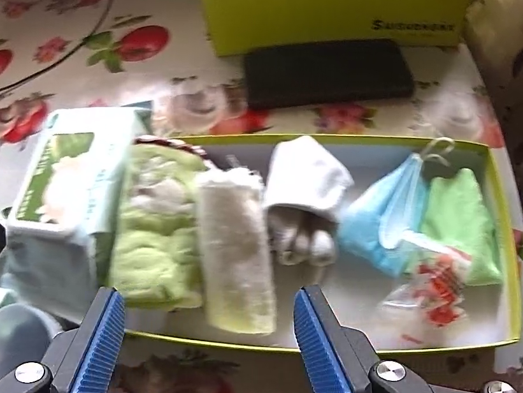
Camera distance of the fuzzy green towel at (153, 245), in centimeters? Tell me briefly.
The fuzzy green towel at (153, 245) is at a depth of 24.8 centimeters.
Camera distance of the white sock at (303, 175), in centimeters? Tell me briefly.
The white sock at (303, 175) is at a depth of 24.4 centimeters.
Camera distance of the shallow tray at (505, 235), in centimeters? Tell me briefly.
The shallow tray at (505, 235) is at a depth of 21.8 centimeters.
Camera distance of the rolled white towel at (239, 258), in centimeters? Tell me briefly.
The rolled white towel at (239, 258) is at a depth of 23.5 centimeters.
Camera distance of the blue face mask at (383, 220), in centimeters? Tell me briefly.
The blue face mask at (383, 220) is at a depth of 24.2 centimeters.
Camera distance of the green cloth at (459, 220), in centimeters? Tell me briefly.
The green cloth at (459, 220) is at a depth of 24.0 centimeters.
